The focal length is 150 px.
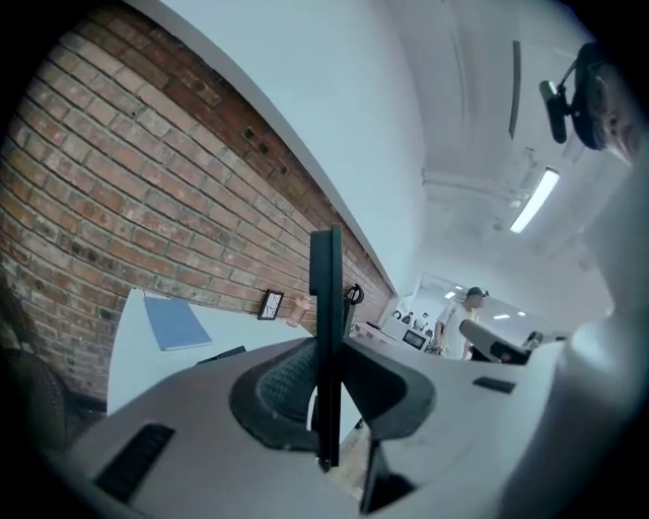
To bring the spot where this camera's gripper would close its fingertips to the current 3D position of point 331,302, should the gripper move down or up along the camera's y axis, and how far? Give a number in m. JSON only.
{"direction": "up", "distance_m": 0.023}

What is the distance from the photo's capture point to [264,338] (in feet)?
1.802

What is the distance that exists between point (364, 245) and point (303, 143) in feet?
2.761

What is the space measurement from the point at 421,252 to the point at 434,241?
38.2 centimetres

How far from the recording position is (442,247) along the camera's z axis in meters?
2.626

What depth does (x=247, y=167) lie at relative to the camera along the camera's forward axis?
460mm

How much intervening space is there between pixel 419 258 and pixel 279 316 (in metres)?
2.950

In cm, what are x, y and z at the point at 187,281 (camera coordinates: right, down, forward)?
(-47.6, 7.5, 41.7)

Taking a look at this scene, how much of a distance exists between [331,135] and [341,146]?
0.242 ft

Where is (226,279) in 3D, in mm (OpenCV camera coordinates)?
(-384, 77, 531)

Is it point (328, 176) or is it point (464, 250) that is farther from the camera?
point (464, 250)

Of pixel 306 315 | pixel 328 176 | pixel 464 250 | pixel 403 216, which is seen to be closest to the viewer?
pixel 328 176

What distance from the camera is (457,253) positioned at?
242.2 centimetres

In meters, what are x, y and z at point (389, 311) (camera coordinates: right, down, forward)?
(1.214, 0.984, 2.655)

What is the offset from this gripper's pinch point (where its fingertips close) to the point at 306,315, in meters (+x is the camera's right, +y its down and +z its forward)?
(-0.130, 0.317, 0.851)

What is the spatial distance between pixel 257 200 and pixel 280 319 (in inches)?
24.31

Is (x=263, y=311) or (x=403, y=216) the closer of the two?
(x=263, y=311)

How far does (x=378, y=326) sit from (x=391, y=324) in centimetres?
21.9

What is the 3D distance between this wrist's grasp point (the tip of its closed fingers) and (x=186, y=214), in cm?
54.4

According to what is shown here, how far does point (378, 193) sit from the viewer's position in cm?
91.8

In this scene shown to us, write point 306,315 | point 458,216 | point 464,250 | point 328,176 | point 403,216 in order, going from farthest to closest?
point 464,250
point 458,216
point 403,216
point 306,315
point 328,176

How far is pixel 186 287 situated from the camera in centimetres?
41.7

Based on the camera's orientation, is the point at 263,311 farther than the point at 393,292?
No

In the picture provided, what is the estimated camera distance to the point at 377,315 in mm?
2455

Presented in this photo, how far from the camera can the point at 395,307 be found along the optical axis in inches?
104.06

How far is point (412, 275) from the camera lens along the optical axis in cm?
274.2

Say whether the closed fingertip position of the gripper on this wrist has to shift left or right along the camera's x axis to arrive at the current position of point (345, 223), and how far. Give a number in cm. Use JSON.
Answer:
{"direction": "right", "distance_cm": 12.3}
